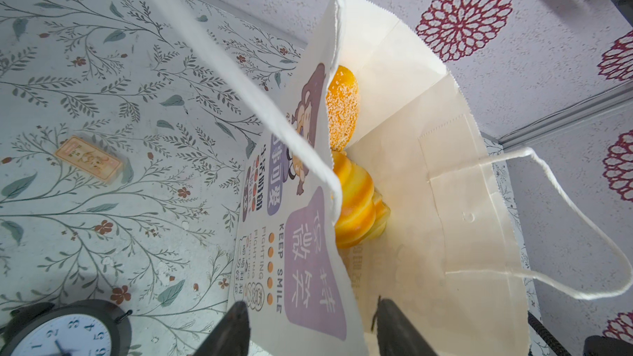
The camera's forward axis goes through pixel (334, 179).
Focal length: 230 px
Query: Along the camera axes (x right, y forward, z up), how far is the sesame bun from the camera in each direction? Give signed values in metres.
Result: (0.022, 0.204, 0.060)
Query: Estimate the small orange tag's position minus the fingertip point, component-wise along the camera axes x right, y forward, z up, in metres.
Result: (-0.268, 0.185, 0.074)
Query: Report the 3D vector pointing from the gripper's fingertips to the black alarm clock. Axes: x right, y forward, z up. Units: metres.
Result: (-0.239, 0.121, -0.097)
